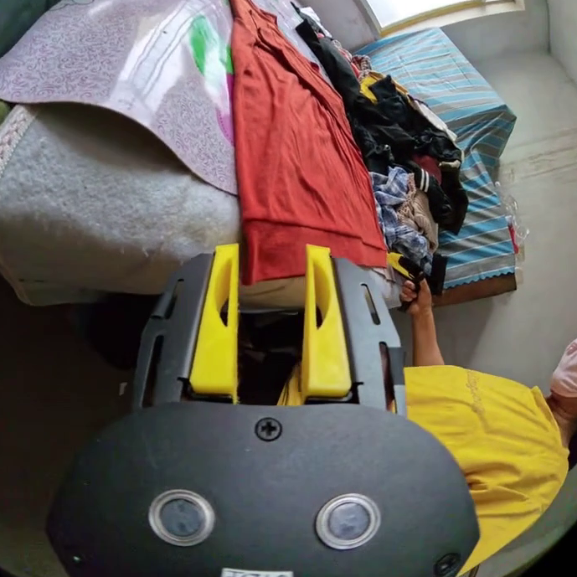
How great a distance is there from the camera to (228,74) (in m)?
0.233

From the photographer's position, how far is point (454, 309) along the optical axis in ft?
5.039

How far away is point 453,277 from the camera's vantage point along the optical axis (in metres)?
1.428

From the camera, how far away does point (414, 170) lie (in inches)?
37.76

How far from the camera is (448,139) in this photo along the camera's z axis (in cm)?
102.4

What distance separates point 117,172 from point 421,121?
1.585 meters

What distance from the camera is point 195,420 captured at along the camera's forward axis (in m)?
0.051

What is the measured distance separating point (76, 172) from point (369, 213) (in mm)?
687

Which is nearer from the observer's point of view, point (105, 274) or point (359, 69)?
point (105, 274)

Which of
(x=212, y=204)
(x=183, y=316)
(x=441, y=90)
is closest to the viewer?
(x=183, y=316)

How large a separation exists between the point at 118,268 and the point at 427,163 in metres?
1.432

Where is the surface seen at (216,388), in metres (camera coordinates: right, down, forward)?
(-0.020, 0.030, 0.065)

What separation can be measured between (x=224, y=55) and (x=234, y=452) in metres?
0.426

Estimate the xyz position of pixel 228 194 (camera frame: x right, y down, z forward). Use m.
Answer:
(-0.060, -0.094, 0.218)

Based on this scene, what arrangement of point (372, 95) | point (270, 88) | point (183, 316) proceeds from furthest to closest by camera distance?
1. point (372, 95)
2. point (270, 88)
3. point (183, 316)

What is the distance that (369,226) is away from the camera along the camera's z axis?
62.8cm

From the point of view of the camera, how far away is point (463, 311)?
1498 millimetres

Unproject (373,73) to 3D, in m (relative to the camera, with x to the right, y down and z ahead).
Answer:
(0.554, -1.223, 0.967)

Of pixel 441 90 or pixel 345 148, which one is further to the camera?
pixel 441 90

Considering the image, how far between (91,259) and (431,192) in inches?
47.29

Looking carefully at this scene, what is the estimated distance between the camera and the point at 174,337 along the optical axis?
0.074 meters

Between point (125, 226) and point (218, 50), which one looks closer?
point (125, 226)

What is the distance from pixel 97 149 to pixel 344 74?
4.048 ft
